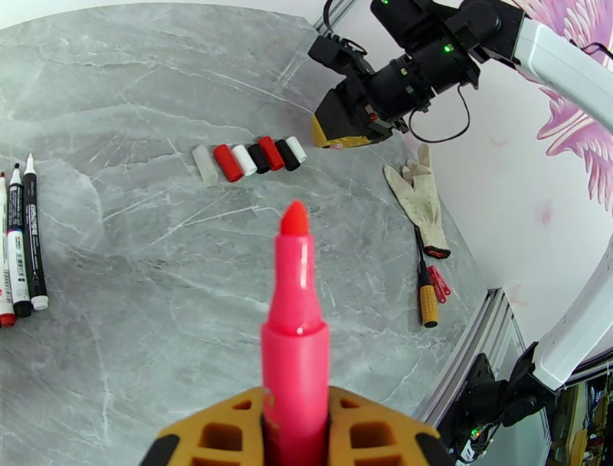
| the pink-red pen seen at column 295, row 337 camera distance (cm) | 6 |
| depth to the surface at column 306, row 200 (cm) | 36 |
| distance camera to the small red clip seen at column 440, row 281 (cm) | 43 |
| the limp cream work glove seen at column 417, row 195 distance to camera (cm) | 47 |
